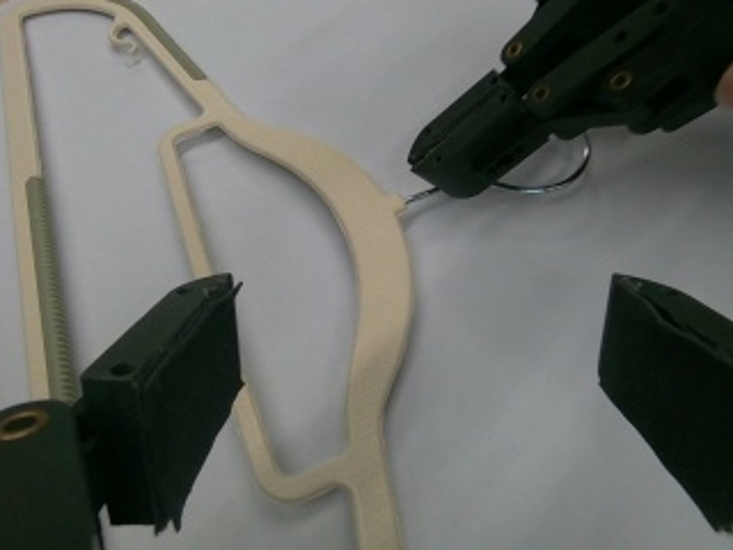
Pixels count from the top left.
farther from camera (the spot at (667,266) vs the spot at (166,461)): The spot at (667,266).
sensor-to-spot at (108,95) distance: 23.0 cm.
camera-to-spot at (633,264) distance: 17.5 cm.
camera-nearest of the spot at (438,202) and the spot at (1,35): The spot at (438,202).
depth at the spot at (262,24): 25.2 cm.
